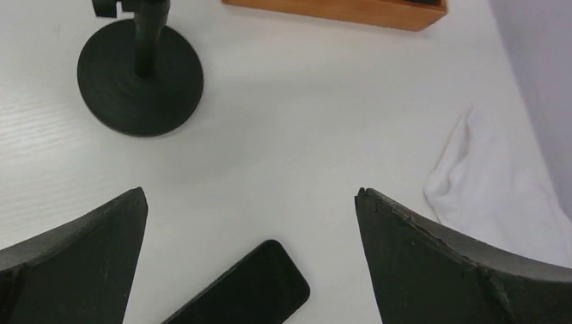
Looking through the camera, point [64, 155] is about 12 inches away.
From the lens, point [301, 315] is about 15 inches away.
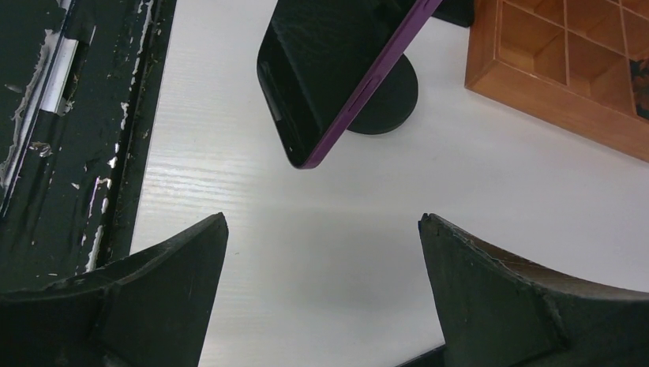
Looking through the camera, point [367, 136] is about 13 inches away.
From the lens, point [352, 241] is about 11 inches away.
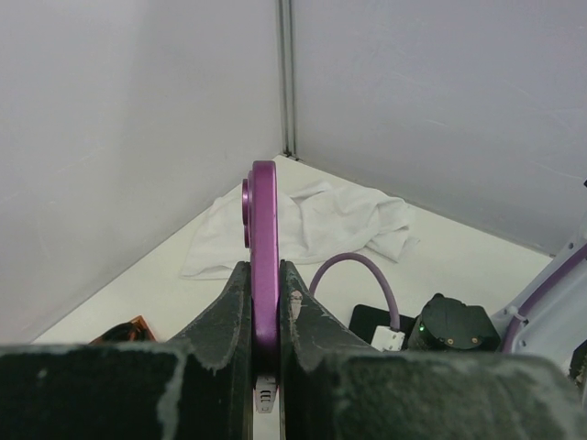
Looking through the camera, point [283, 75] is about 37 inches away.
From the lens, point [308, 89] is about 37 inches away.
